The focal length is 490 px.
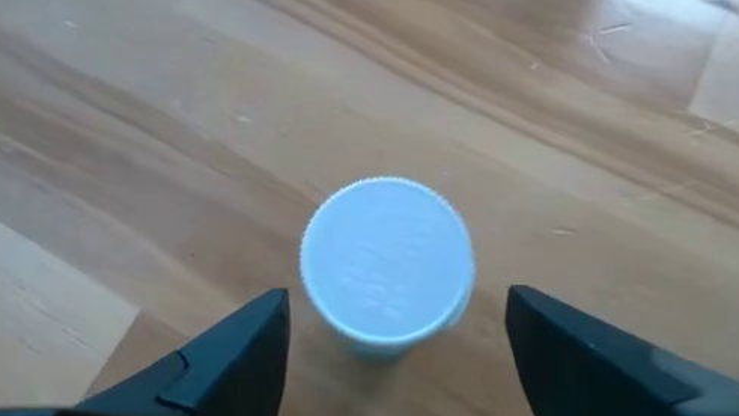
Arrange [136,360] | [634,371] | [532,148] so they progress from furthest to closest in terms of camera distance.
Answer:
1. [532,148]
2. [136,360]
3. [634,371]

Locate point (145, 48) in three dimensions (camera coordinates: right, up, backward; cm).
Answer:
(-7.5, 5.3, -16.4)

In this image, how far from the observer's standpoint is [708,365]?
0.125 metres

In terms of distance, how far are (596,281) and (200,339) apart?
10.5 centimetres

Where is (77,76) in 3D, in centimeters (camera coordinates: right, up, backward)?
(-9.7, 4.3, -16.0)

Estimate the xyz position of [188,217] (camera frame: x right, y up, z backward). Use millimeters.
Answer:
(-53, -3, -141)

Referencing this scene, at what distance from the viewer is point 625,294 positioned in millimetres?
131

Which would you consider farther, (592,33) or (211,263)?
(592,33)

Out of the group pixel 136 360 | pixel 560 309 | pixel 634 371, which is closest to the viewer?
pixel 634 371

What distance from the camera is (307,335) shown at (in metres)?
0.129

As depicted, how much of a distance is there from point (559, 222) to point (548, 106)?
3.8cm

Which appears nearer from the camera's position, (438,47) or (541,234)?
(541,234)

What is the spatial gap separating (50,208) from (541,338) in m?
0.140

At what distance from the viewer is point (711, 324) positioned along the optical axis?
0.128 metres

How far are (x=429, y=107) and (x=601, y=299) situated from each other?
0.074 meters

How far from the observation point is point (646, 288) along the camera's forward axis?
132 mm

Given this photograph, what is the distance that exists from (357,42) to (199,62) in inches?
2.07

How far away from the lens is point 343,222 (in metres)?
0.074

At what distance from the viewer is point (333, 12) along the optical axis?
167 millimetres

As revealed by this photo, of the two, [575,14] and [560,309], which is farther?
[575,14]

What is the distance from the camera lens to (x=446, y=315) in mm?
70

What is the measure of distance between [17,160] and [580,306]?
17.2 centimetres

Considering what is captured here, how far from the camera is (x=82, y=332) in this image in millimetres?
130
